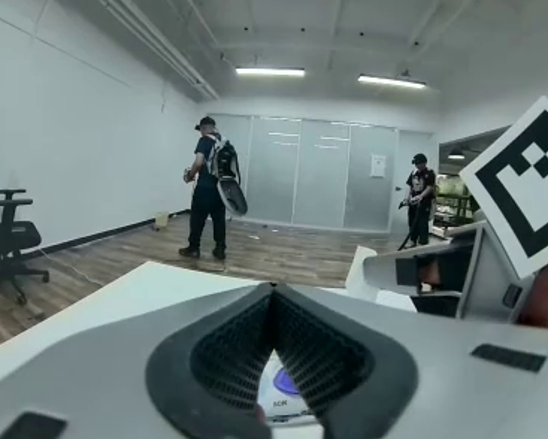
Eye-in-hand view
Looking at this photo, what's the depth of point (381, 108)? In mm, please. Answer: 4141 mm.
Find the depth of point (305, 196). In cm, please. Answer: 456 cm.
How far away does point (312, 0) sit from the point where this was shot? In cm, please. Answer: 228 cm.
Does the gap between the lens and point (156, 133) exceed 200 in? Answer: No.
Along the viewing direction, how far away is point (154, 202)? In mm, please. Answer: 3534 mm.
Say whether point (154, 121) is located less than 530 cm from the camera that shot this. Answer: Yes.
